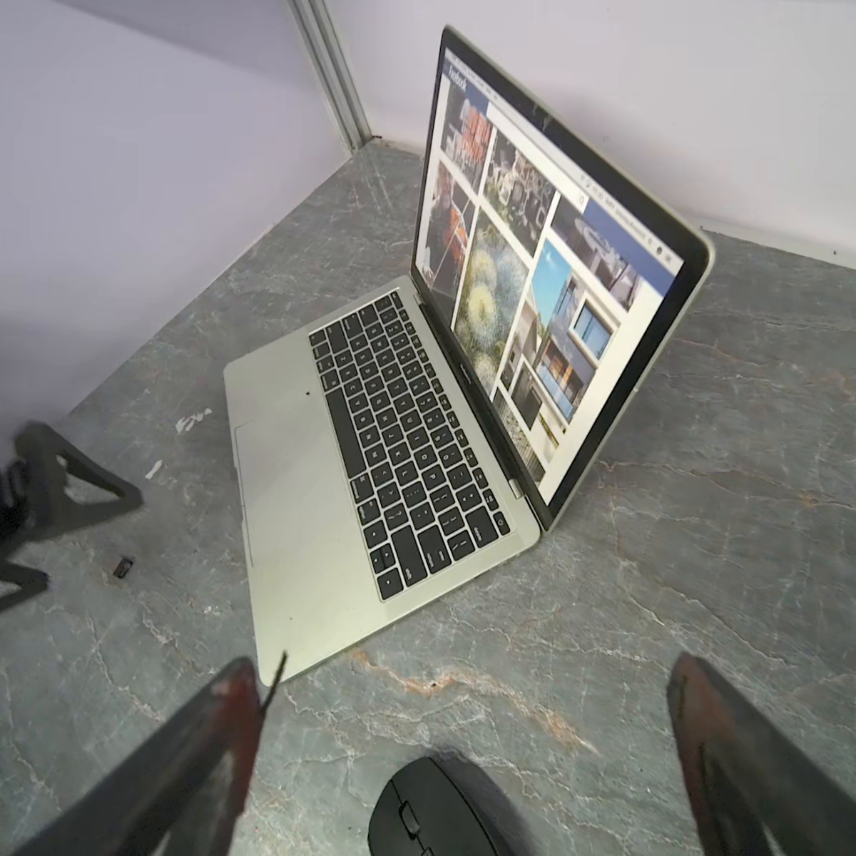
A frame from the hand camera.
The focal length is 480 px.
<question>Moving your eyes upward from the bottom of the picture, which do you hit first: the black mouse or the laptop? Answer in JSON.</question>
<answer>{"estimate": "the black mouse"}</answer>
<question>If pixel size alone were used to judge real size, would that method underestimate or overestimate the laptop relative to the black mouse? Answer in JSON.</question>
<answer>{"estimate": "underestimate"}</answer>
